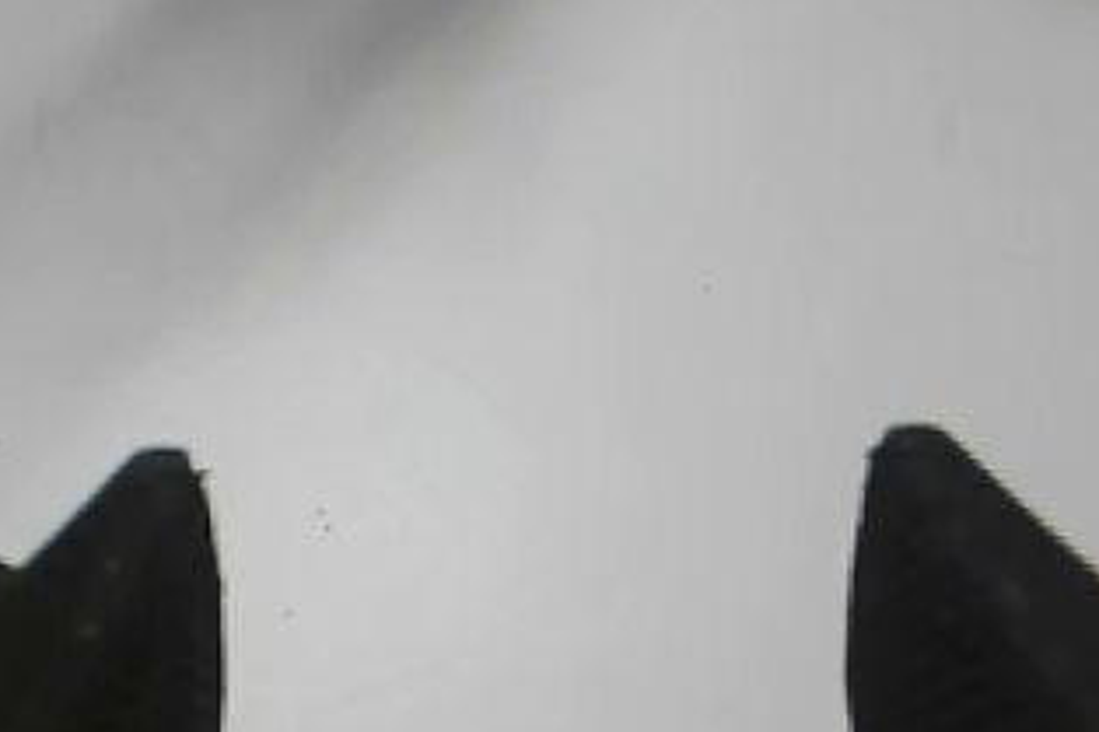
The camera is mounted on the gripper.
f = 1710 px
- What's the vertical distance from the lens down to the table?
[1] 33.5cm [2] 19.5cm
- [1]
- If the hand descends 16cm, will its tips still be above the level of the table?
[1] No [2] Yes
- [2]
